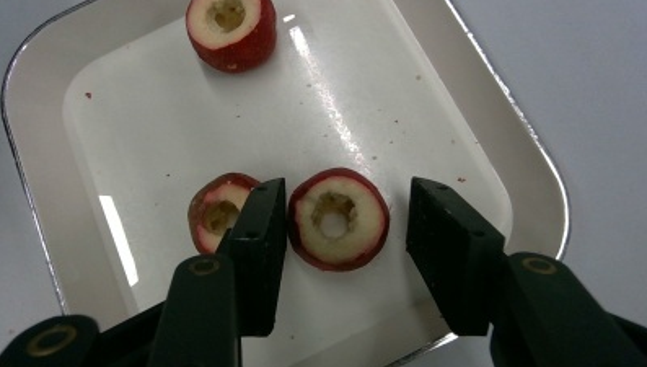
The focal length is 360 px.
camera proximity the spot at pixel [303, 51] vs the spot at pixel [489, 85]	the spot at pixel [489, 85]
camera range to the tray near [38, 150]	12.1 cm
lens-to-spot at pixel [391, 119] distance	12.5 cm
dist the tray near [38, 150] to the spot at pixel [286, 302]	10.1 cm
